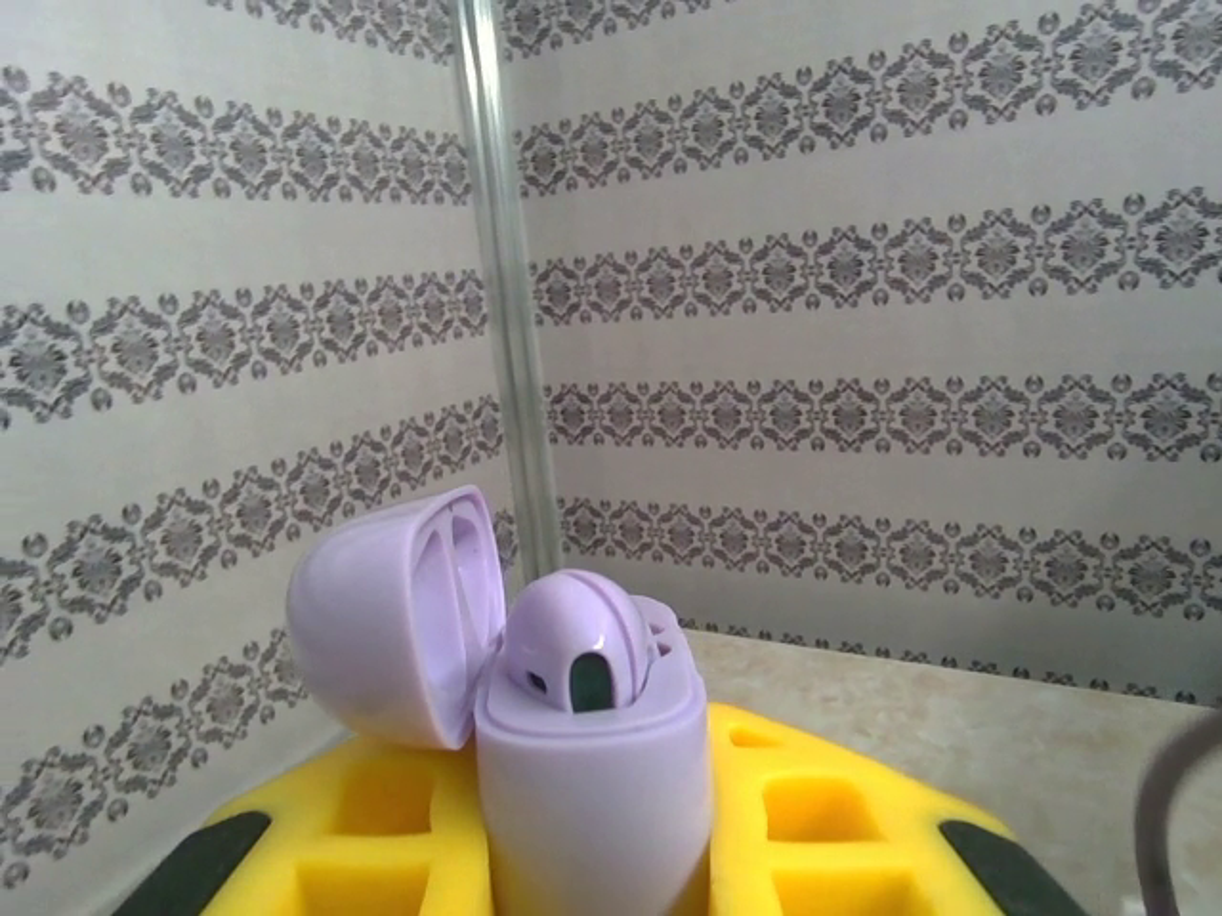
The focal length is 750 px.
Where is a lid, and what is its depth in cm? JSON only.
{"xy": [396, 600], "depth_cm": 6.2}
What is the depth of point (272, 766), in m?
0.60
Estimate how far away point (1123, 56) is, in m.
0.53
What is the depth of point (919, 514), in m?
0.68
